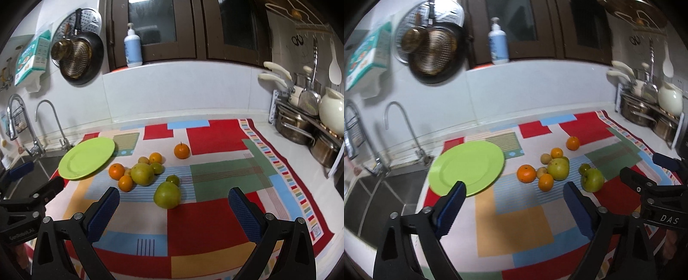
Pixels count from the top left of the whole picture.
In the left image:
dist the green apple at pixel (167, 195) to the soap bottle at pixel (133, 46) in inches? A rough figure will do. Just the number.
=> 19
Tell me the width of the green apple at pixel (167, 195) in the real world. Answer in inches. A rough figure will do. Just the number.
=> 2
Measure the green plate at pixel (87, 157) to the big yellow-green fruit at pixel (142, 174), straight line. Answer in inches. A rough figure will do. Just the number.
=> 10
